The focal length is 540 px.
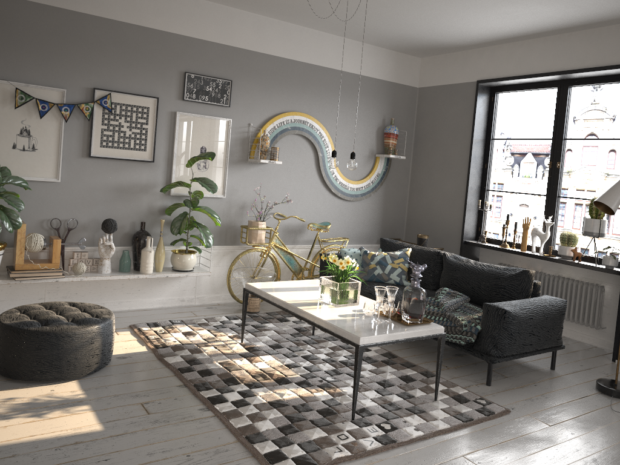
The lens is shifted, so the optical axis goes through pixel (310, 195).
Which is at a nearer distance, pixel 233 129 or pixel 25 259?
pixel 25 259

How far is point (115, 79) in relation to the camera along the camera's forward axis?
4790mm

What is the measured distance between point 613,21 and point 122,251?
4.90 metres

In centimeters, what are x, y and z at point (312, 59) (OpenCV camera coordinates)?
(3, -151, 594)

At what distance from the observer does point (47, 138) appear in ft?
14.8

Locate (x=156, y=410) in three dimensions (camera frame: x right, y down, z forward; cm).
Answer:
(-88, 123, 306)

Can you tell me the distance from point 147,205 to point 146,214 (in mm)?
86

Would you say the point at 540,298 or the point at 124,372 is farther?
the point at 540,298

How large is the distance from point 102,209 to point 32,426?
92.7 inches

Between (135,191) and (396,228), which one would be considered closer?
(135,191)

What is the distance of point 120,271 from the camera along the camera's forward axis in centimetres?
479

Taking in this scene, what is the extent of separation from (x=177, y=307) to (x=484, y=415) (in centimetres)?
305

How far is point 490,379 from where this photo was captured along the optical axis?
3.88 metres

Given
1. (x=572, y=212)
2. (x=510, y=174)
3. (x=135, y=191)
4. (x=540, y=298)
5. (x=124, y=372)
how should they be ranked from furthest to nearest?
1. (x=510, y=174)
2. (x=572, y=212)
3. (x=135, y=191)
4. (x=540, y=298)
5. (x=124, y=372)

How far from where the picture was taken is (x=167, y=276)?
4.90 meters

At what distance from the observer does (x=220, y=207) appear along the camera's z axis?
5.47 meters

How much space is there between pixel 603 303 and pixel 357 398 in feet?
9.90

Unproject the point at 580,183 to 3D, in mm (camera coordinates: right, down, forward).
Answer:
(18529, -830, 36634)

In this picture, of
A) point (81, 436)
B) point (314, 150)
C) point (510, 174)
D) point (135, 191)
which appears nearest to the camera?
point (81, 436)

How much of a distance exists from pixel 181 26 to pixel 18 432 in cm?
369

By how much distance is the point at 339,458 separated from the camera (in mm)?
2686

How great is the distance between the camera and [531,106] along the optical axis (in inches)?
1575

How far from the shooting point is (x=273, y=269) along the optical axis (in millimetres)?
5665
